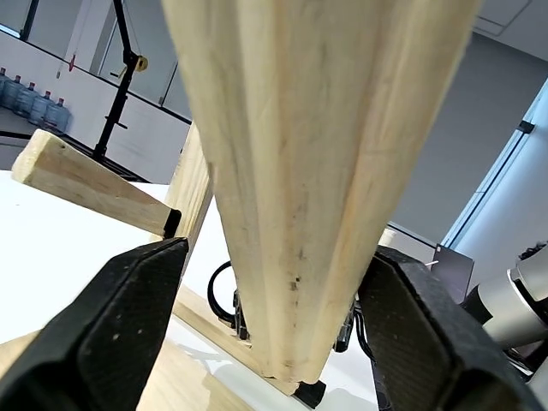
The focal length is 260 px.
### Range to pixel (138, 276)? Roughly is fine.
About 7 centimeters from the camera.

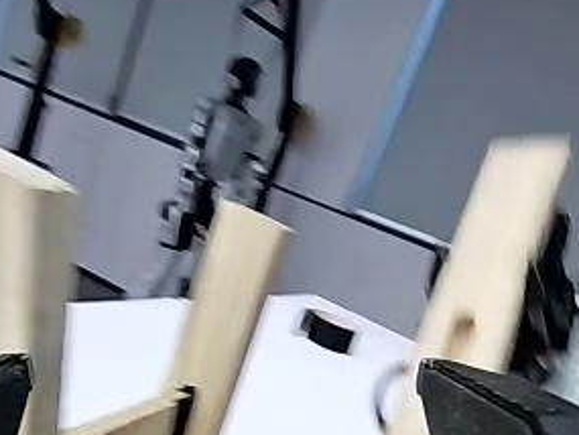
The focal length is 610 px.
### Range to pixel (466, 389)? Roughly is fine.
About 8 centimeters from the camera.

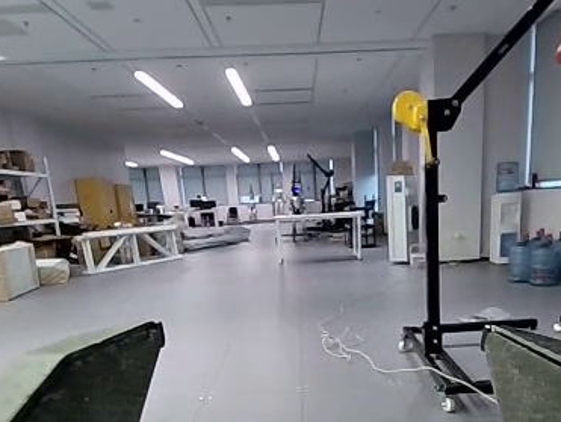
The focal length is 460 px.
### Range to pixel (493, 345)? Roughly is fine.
About 8 centimeters from the camera.

